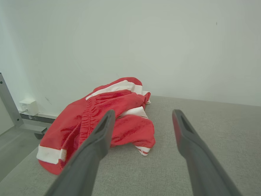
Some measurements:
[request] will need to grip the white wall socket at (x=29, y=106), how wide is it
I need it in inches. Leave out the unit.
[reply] 3.8
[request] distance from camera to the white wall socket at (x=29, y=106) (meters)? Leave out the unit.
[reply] 0.842
